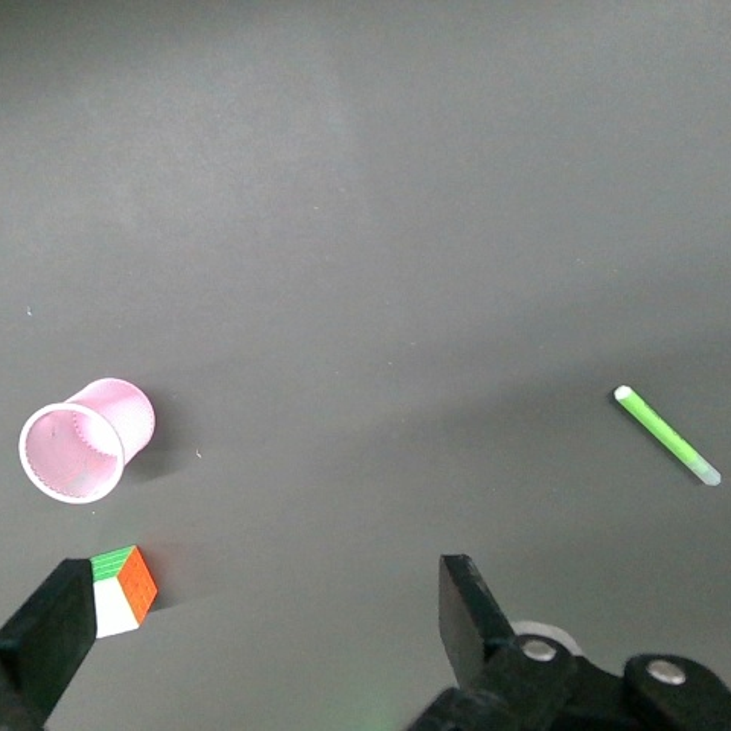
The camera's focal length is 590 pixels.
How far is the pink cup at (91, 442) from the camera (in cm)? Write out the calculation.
Physical size ≈ 12.1 cm
Opposite edges: (28, 475), (152, 411)
Apparent size = √((152 - 28)² + (475 - 411)²) = 140 px
Depth = focal length · physical size / apparent size = 590 · 12.1 / 140 = 51.0 cm
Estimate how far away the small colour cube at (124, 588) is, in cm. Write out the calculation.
Physical size ≈ 7.8 cm
Opposite edges: (122, 549), (127, 631)
Apparent size = √((127 - 122)² + (631 - 549)²) = 82 px
Depth = focal length · physical size / apparent size = 590 · 7.8 / 82 = 56.1 cm
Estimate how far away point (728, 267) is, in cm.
50.6
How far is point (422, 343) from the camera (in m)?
0.541
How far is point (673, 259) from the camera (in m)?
0.508
